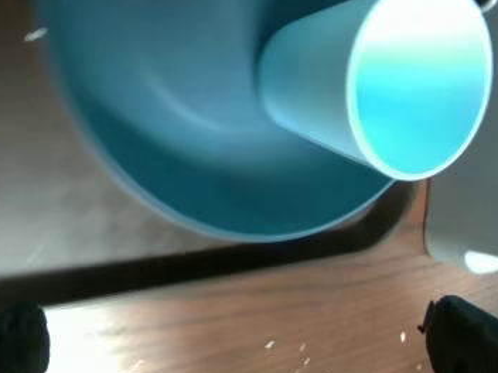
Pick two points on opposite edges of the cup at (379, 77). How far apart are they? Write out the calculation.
Real size ≈ 7.2 cm
Opposite edges: (352, 0), (415, 179)
Size in the image = √((415 - 352)² + (179 - 0)²) = 190 px
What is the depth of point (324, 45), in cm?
17.5
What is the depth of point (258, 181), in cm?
23.2
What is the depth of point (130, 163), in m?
0.18
